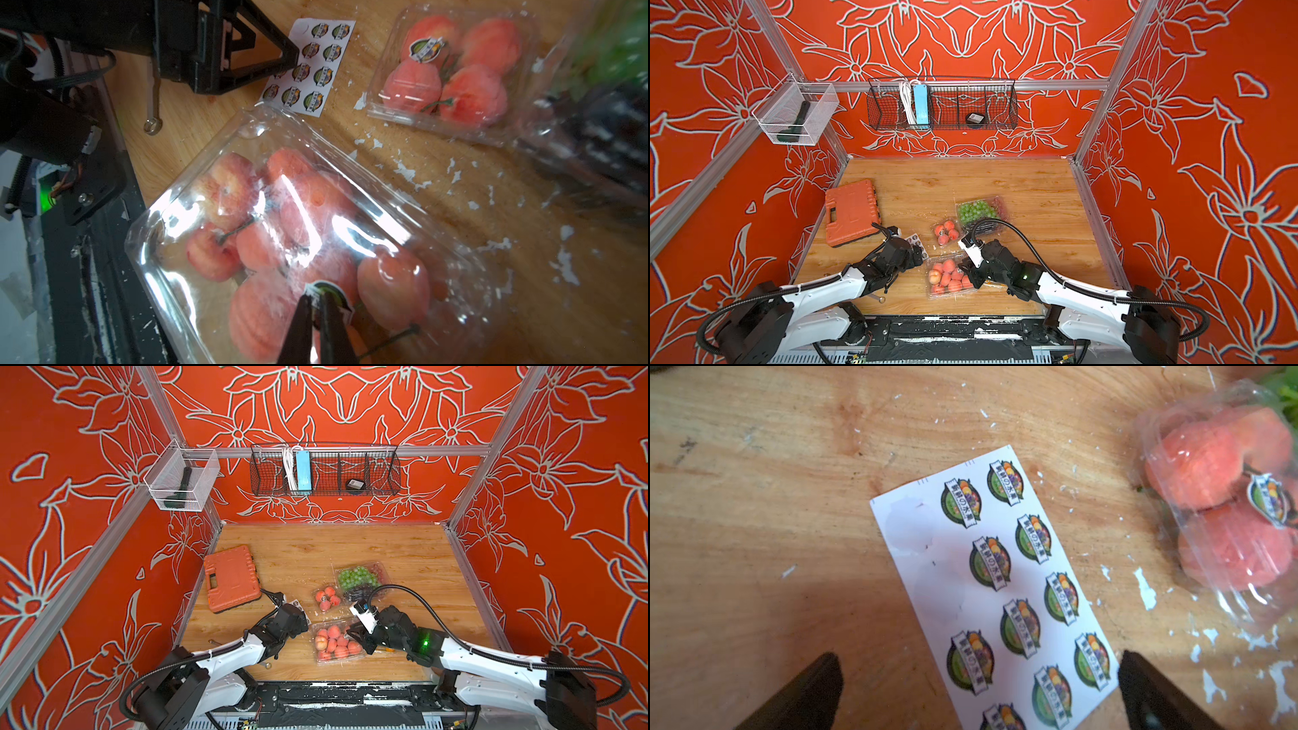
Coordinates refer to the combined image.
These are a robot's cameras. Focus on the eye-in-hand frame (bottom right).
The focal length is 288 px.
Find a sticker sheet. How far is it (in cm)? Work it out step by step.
Position in the image: (938, 569)
Edges: (928, 643), (1078, 581)
Size in pixels = sqrt((1078 - 928)^2 + (643 - 581)^2) = 162 px
True size: about 7.5 cm
Depth = focal length * true size / size in pixels = 288 * 7.5 / 162 = 13.3 cm
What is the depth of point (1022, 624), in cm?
12.8
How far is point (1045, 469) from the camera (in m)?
0.15
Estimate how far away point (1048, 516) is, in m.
0.15
